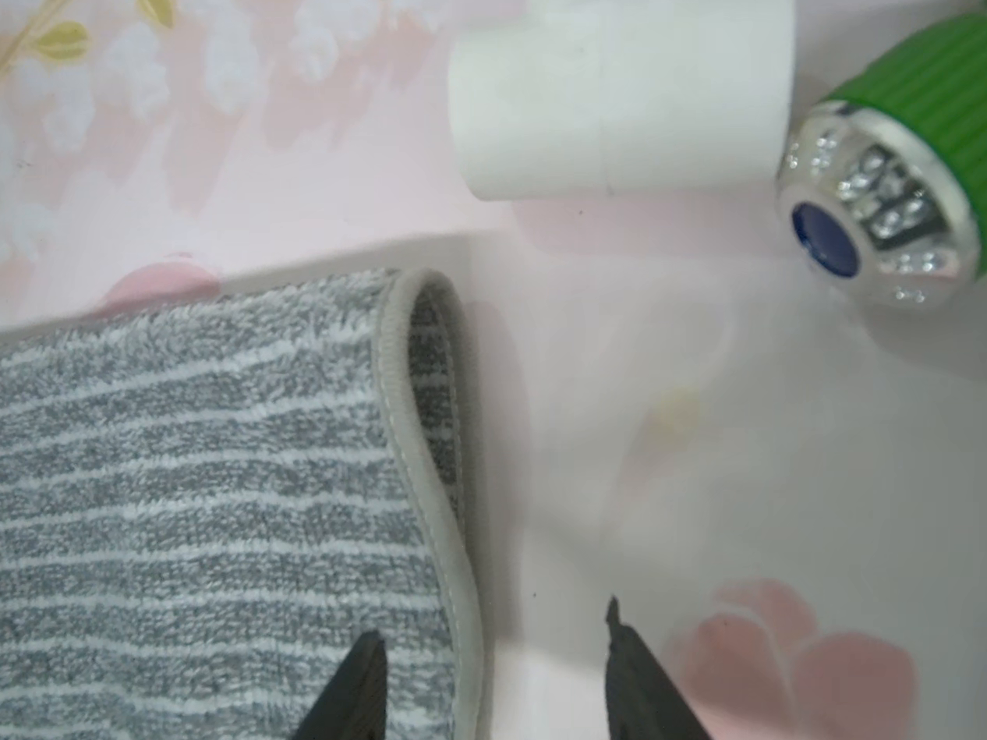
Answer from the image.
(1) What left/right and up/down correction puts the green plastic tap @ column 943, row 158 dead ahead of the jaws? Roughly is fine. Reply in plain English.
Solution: The gripper is lined up with the green plastic tap @ column 943, row 158 once it moves 64 mm right and 79 mm up.
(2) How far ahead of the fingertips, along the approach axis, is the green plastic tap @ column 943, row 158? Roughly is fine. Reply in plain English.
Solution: Moving straight along its axis, the tool tip reaches the level of the green plastic tap @ column 943, row 158 after 17 mm.
